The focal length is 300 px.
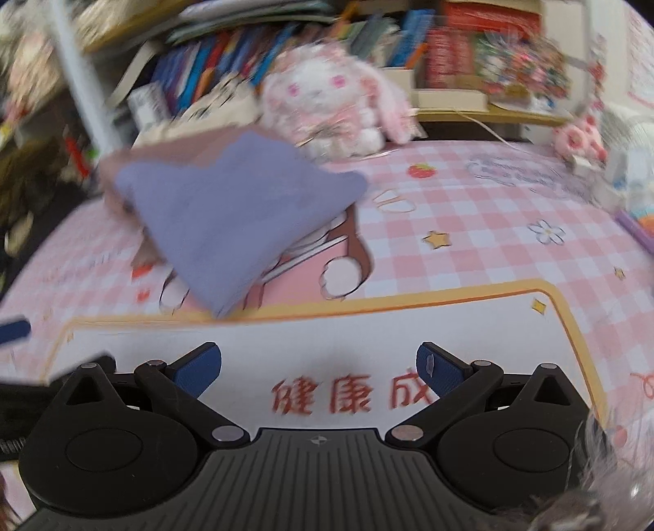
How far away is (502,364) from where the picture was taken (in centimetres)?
16.8

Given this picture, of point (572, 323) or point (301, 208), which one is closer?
point (572, 323)

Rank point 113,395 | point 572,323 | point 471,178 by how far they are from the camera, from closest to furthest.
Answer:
point 113,395 < point 572,323 < point 471,178

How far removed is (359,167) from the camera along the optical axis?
390mm

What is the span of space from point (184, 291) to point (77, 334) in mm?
149

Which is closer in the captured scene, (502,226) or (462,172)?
(502,226)

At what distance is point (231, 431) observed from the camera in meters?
0.057

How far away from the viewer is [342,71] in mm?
331

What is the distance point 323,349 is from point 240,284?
8.5 cm

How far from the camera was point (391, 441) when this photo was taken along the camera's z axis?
0.054m

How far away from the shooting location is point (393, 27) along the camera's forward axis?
37.6cm

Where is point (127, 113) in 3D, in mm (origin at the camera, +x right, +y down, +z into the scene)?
(-413, -348, 507)

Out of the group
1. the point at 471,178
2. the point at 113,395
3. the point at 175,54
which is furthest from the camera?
the point at 175,54

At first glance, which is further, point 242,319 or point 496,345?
point 242,319

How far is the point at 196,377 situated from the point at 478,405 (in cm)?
9.5

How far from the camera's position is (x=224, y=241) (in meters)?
0.264

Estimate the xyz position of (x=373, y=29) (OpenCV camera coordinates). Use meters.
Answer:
(0.097, -0.408, 0.385)

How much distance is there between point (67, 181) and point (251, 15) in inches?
23.39

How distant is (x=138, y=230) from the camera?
1.273 feet

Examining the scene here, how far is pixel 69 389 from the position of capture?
0.198 ft

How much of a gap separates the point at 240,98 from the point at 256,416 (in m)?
0.474

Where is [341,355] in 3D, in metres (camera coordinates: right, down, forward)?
(0.017, 0.056, 0.200)

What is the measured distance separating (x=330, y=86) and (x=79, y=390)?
39.6cm
